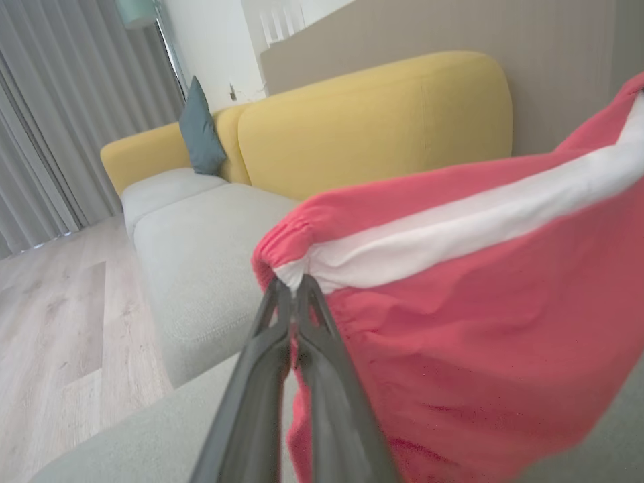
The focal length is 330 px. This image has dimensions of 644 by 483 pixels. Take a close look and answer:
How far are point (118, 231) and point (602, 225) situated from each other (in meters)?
3.073

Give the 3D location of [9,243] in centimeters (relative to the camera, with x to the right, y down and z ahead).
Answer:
(-293.4, 0.7, 275.2)

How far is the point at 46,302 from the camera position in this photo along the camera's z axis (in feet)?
5.396

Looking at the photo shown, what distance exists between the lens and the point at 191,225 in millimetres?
1054

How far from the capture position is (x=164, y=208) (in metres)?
1.382

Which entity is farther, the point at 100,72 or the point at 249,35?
the point at 100,72

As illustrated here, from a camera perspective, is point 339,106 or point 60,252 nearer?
point 339,106

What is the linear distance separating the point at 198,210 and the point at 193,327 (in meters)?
0.706

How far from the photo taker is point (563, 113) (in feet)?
2.445

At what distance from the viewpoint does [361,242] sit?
0.110 meters

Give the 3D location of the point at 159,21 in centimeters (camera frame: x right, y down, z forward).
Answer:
(-150.0, -205.5, 294.6)

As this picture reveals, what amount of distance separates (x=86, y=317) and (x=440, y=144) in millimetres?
1611

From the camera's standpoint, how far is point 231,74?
2111 millimetres

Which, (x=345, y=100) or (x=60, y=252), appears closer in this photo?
(x=345, y=100)

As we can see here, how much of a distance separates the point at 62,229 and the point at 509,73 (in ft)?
12.073

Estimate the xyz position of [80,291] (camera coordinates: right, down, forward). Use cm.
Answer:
(-134.6, 27.7, 169.1)

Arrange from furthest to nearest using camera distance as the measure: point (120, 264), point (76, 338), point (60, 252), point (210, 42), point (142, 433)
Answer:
point (60, 252)
point (210, 42)
point (120, 264)
point (76, 338)
point (142, 433)

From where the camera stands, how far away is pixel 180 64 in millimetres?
3010

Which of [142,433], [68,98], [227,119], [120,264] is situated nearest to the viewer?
[142,433]

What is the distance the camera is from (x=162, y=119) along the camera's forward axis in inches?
129.19

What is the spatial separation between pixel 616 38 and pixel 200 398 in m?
0.933

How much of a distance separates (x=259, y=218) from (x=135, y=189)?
1531 mm

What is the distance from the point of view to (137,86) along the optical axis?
3.096m
